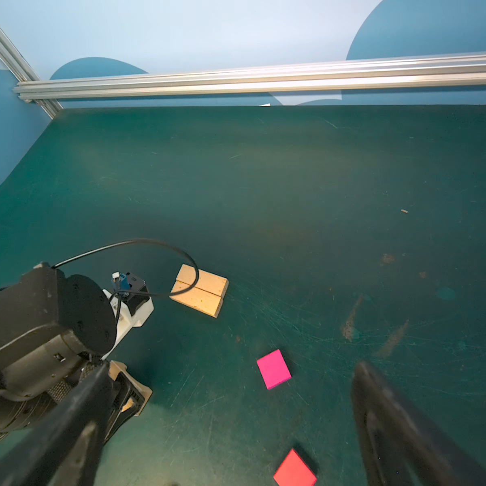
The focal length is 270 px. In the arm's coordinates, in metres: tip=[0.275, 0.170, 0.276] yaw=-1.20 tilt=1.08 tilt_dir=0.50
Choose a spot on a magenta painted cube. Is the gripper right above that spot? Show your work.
Magenta painted cube: pixel (273, 369)
Going straight down, the gripper lands at: (277, 410)
Gap right in the picture: about 0.000 m
Gap up in the picture: about 0.036 m
Picture right, in the arm's axes = (cos(yaw), sin(yaw)) = (cos(-1.20), sin(-1.20)) = (0.362, -0.932)
Picture up, in the arm's axes = (-sin(yaw), cos(yaw)) = (0.932, 0.362)
Move = gap right * picture right + gap up * picture up = 0.000 * (0.362, -0.932) + 0.036 * (0.932, 0.362) = (0.034, 0.013) m
Target = tip + move = (0.275, 0.170) + (0.034, 0.013) = (0.309, 0.183) m
Length of the move = sqrt(0.034^2 + 0.013^2) = 0.036 m
Lined up (within 0.02 m)? 0.036 >= 0.02, so no
